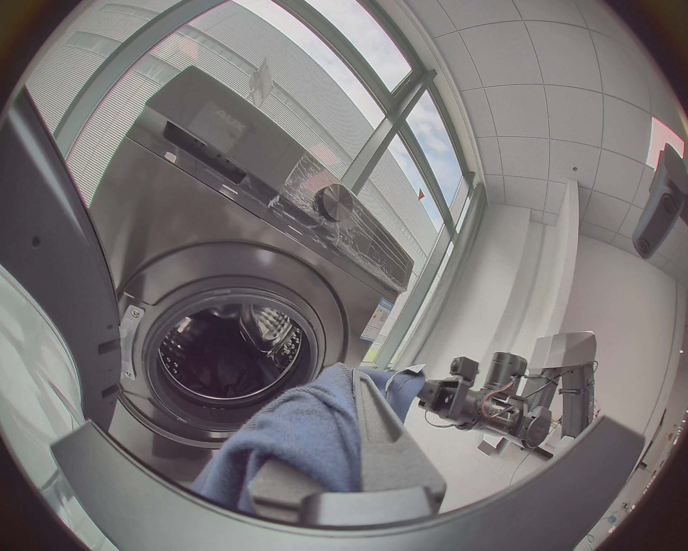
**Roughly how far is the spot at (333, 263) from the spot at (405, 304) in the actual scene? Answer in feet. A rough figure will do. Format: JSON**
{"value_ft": 6}

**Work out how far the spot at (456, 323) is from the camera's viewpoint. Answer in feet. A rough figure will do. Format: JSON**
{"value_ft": 7}

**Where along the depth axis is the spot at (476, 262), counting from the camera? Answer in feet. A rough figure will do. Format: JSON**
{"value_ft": 7}

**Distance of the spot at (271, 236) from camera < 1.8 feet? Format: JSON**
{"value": true}

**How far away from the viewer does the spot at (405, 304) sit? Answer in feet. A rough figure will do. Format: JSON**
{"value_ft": 7}

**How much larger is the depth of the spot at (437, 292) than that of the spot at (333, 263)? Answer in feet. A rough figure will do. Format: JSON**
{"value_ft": 6}

